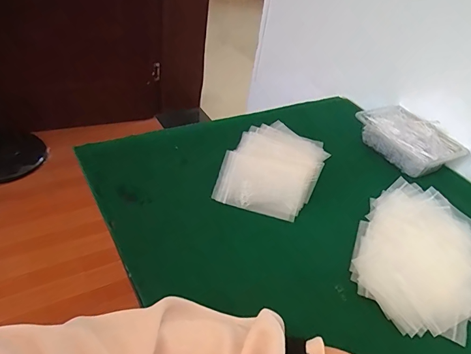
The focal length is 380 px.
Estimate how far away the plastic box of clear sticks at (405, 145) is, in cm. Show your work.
Edge pixels: (355, 114), (468, 152)
Physical size ≈ 22.9 cm
Size in pixels = √((468 − 355)² + (152 − 114)²) = 119 px
Distance = focal length × physical size ÷ size in pixels = 380 × 22.9 ÷ 119 = 73.1 cm
